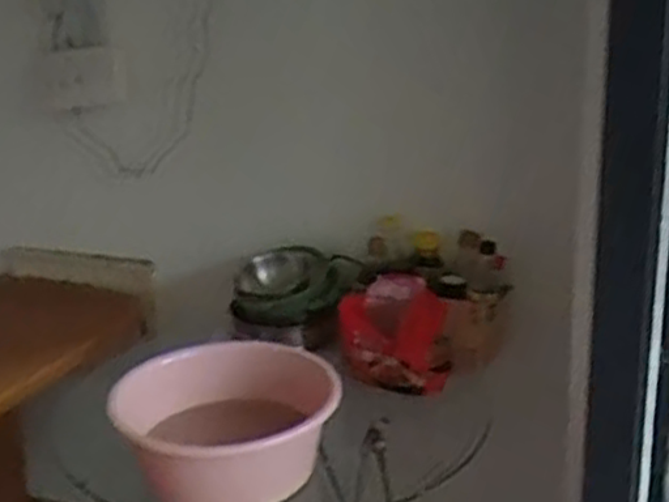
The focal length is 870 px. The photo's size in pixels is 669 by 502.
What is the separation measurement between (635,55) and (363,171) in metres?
1.22

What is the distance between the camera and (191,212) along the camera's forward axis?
6.123 ft

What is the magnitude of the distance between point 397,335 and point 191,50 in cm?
66.9

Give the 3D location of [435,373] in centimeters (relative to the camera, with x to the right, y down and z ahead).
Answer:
(18.3, 22.0, 156.2)

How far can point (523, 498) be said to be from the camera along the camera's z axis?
1.52m

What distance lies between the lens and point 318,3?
56.60 inches

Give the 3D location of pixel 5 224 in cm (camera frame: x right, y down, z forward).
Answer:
(-74.5, -6.1, 199.5)

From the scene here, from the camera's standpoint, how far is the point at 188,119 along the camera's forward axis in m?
1.73

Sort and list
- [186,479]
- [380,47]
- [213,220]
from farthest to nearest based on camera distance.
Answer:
[213,220]
[380,47]
[186,479]

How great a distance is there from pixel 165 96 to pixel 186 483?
2.677ft

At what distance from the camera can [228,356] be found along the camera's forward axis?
139.0 cm

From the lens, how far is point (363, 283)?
1.67m

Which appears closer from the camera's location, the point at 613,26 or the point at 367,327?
the point at 613,26

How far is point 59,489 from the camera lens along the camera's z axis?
189.5 centimetres

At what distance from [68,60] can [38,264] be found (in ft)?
1.65

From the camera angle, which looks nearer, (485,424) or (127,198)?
(485,424)

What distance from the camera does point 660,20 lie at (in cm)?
43.5

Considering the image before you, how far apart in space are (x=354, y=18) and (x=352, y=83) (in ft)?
0.59

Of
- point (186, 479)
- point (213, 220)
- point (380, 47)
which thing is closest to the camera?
point (186, 479)

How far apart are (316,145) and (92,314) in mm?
645

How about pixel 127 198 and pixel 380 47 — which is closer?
pixel 380 47

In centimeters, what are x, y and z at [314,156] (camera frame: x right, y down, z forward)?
(-3.9, -18.3, 168.3)

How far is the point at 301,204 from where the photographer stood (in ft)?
5.91
